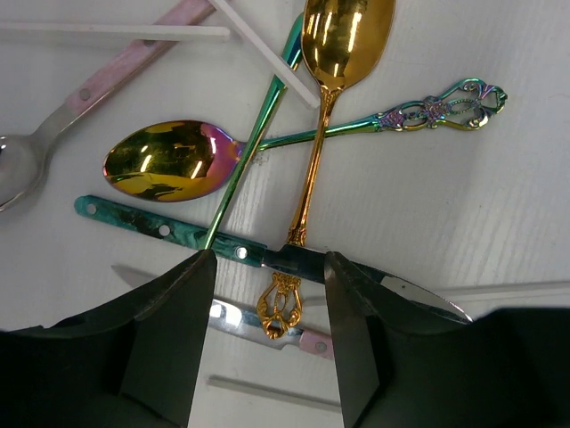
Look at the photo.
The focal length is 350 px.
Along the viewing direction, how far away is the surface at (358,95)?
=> 18.2 centimeters, roughly.
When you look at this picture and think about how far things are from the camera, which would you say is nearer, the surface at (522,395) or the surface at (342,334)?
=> That would be the surface at (522,395).
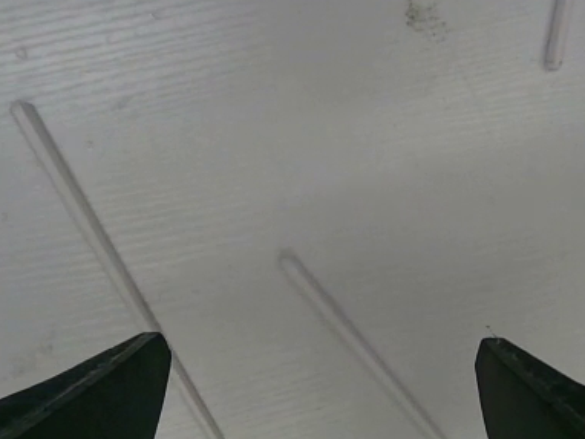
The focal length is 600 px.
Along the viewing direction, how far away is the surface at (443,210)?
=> 28.0 centimeters, roughly.
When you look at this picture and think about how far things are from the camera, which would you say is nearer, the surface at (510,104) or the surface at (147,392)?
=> That would be the surface at (147,392).
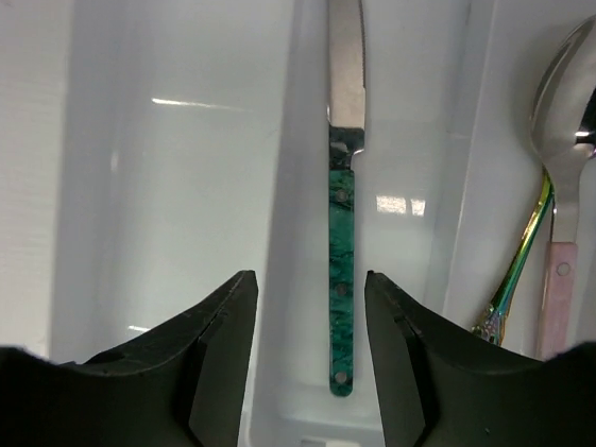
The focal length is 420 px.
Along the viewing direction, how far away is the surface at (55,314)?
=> 19.0 centimeters, roughly.
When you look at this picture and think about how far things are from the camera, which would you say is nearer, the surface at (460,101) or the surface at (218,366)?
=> That would be the surface at (218,366).
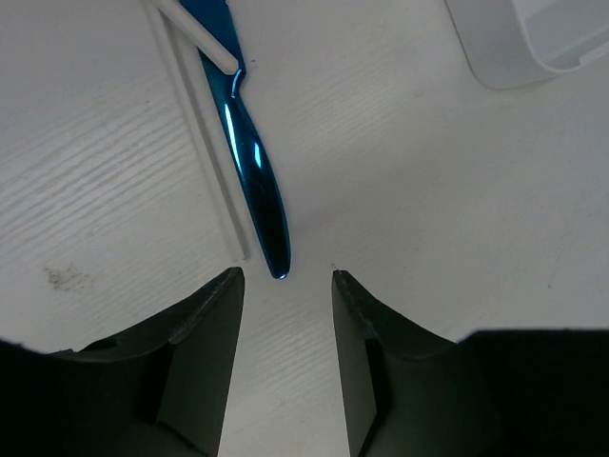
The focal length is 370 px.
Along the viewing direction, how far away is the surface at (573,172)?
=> 21.0 centimeters, roughly.
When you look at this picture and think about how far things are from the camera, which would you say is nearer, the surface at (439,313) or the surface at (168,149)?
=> That would be the surface at (168,149).
